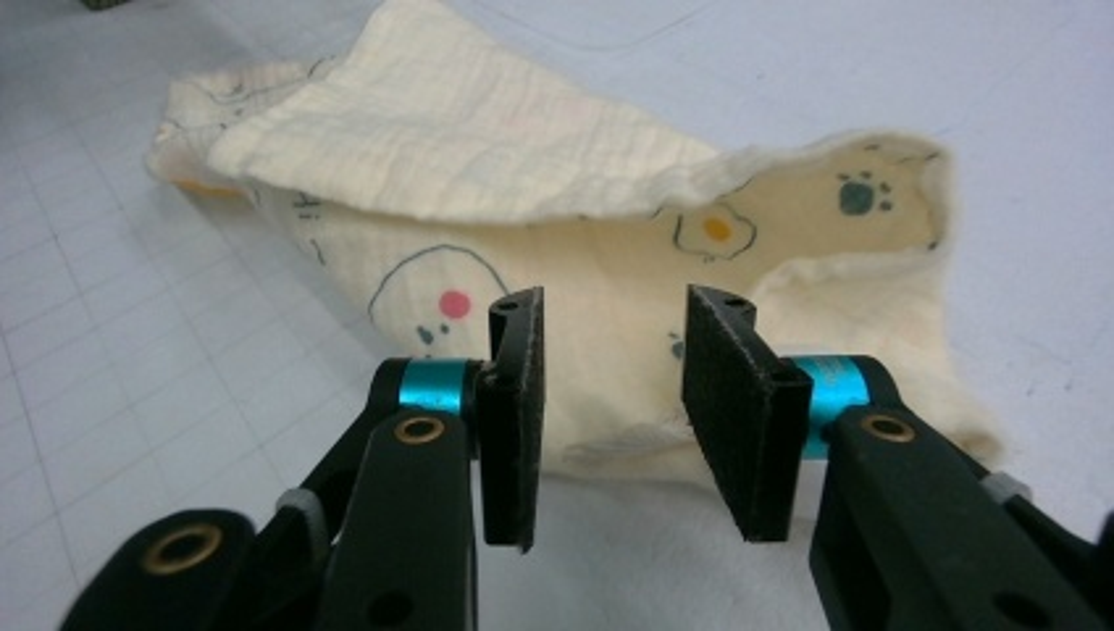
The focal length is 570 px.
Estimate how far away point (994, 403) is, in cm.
14.9
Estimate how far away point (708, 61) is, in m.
0.259
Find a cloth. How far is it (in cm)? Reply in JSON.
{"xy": [466, 182], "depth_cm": 18.8}
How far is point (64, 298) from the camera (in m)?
0.194
